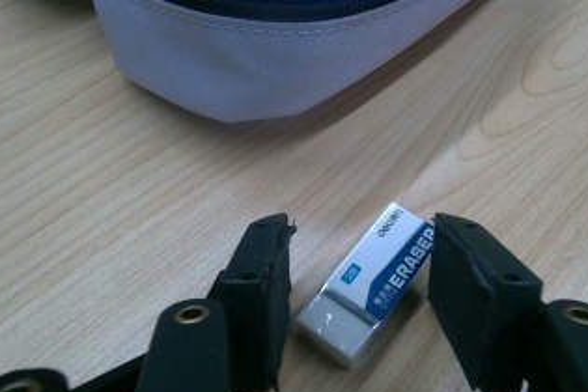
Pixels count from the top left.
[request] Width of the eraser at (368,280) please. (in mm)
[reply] 18 mm.
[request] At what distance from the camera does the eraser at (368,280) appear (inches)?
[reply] 4.1 in.
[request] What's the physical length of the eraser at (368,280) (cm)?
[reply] 4.0 cm.
